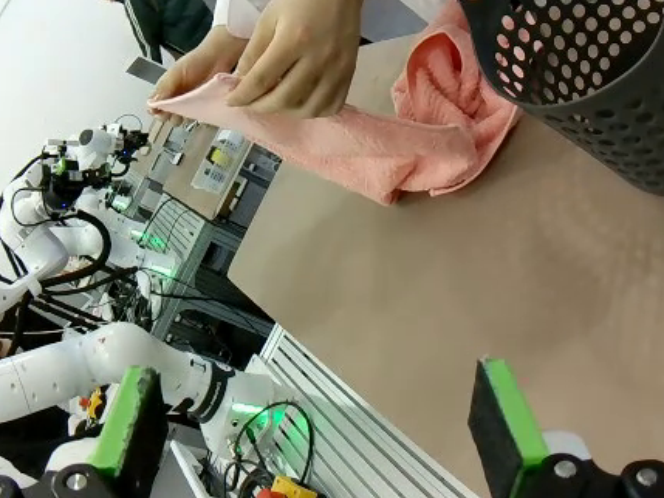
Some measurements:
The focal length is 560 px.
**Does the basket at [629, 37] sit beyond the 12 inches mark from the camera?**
Yes

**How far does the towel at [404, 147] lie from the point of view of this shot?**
26.1 inches

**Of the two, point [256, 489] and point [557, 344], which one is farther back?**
Point [256, 489]

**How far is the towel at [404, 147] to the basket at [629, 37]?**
11.6 inches

